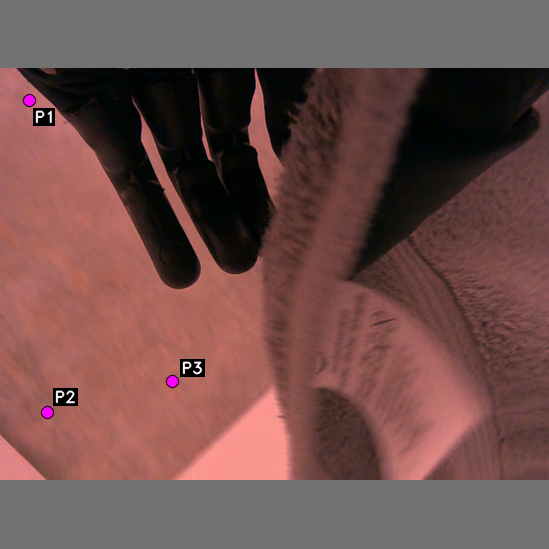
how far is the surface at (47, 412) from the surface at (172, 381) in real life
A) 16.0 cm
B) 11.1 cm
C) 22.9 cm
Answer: C
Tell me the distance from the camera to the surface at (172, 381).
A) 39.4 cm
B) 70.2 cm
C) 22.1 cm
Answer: B
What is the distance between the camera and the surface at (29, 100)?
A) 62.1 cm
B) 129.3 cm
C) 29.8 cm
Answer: A
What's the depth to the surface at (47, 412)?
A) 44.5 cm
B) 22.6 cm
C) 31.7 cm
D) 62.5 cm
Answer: D
